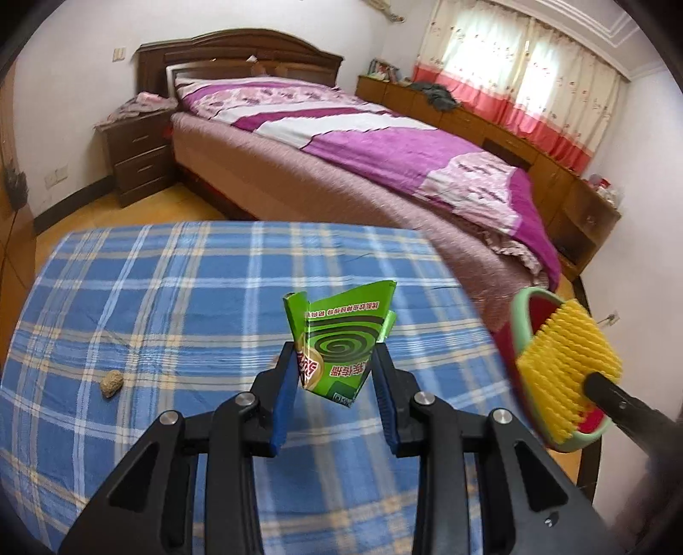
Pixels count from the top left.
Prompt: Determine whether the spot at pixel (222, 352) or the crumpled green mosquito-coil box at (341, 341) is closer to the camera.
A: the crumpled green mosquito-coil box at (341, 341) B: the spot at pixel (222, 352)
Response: A

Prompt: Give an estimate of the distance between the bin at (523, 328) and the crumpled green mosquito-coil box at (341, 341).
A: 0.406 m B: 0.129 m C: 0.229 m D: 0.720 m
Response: C

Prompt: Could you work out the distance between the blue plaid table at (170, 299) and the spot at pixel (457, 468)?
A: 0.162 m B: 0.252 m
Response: B

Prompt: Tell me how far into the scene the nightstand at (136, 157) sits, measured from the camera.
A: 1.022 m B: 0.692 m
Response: A

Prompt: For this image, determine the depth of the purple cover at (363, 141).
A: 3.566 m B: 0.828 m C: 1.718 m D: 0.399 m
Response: B

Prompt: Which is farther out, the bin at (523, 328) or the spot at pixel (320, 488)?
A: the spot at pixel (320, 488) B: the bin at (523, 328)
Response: B

